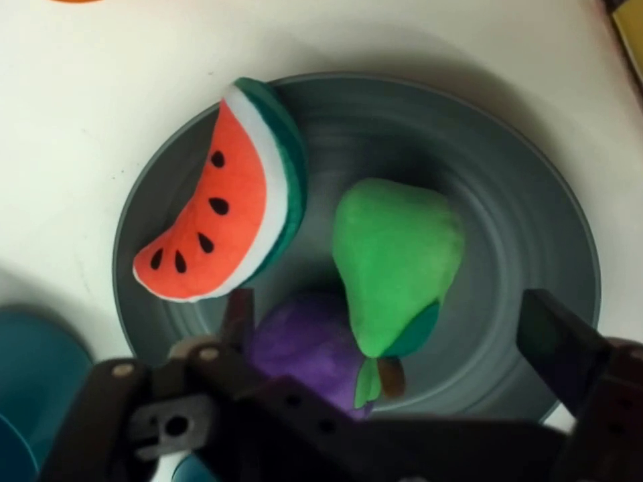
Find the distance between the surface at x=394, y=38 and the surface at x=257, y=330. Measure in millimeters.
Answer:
Roughly 159mm.
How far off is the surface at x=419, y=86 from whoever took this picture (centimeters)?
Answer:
I'd estimate 20cm.
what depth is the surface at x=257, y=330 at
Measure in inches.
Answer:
About 10in.
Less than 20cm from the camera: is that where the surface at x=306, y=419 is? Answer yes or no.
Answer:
yes
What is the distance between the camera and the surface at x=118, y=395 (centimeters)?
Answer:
10cm or so.
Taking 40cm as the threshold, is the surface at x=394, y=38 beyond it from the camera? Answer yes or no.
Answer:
no
